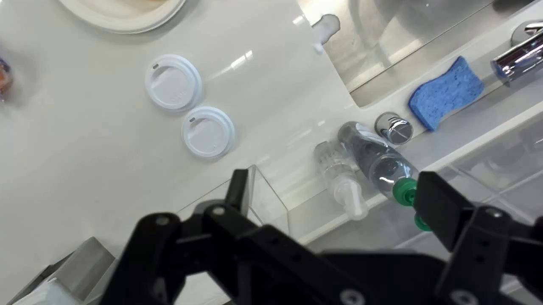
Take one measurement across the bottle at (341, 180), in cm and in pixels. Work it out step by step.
True size ≈ 4.4 cm
Opposite edges: (327, 187), (354, 174)
Apparent size = √((354 − 327)² + (187 − 174)²) = 30 px
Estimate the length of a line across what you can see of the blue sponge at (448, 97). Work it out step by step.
True size ≈ 6.3 cm
Opposite edges: (434, 79), (457, 108)
Apparent size = √((457 − 434)² + (108 − 79)²) = 37 px
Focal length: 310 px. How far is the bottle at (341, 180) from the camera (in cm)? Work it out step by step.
Distance = focal length × true size / apparent size = 310 × 4.4 / 30 = 45.5 cm
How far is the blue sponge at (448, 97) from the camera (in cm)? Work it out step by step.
Distance = focal length × true size / apparent size = 310 × 6.3 / 37 = 52.8 cm
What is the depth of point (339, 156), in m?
0.504
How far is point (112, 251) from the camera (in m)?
0.612
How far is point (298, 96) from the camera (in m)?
0.519
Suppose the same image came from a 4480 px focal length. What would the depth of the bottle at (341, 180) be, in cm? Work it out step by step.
Distance = focal length × true size / apparent size = 4480 × 4.4 / 30 = 657.1 cm
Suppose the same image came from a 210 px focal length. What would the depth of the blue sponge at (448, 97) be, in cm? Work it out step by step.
Distance = focal length × true size / apparent size = 210 × 6.3 / 37 = 35.8 cm
